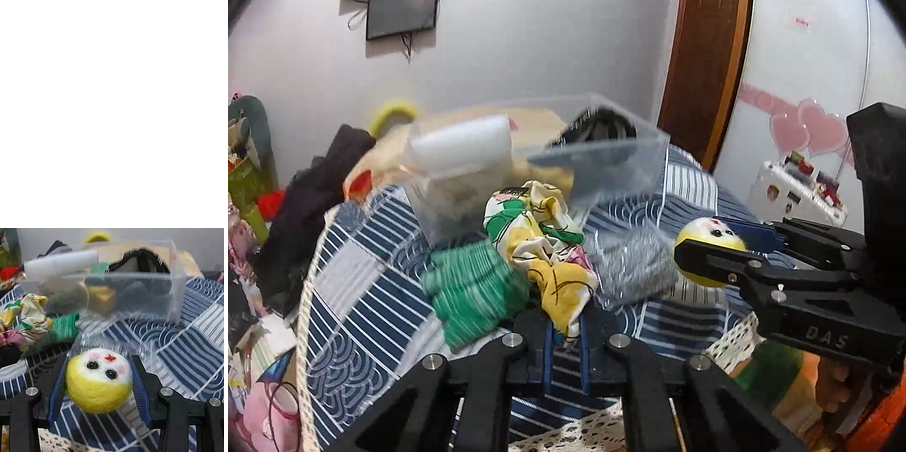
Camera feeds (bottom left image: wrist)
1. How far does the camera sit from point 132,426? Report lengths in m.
0.140
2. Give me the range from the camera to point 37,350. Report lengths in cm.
21.2
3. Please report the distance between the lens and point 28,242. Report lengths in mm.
1423
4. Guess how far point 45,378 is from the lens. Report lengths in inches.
3.4
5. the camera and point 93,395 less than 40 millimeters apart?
nope
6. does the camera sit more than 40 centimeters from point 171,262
nope
